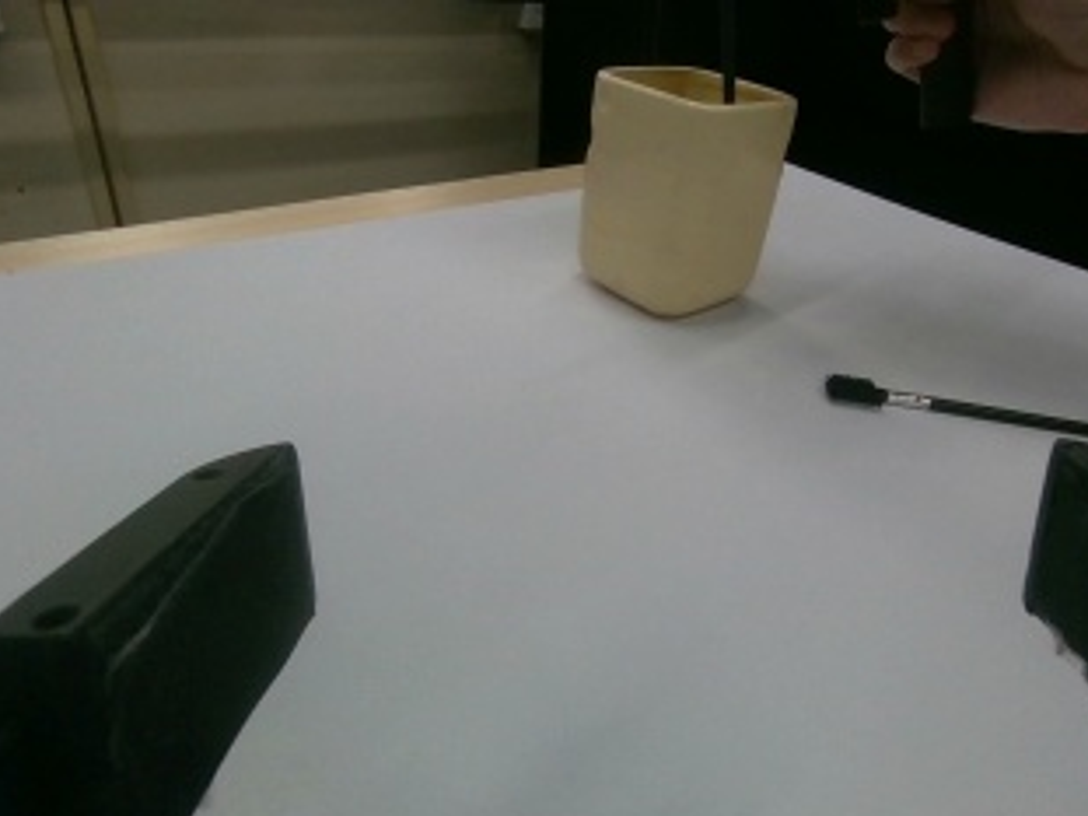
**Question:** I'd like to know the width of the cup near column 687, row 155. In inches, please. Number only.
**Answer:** 3.9

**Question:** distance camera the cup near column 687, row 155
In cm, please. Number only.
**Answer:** 35.2

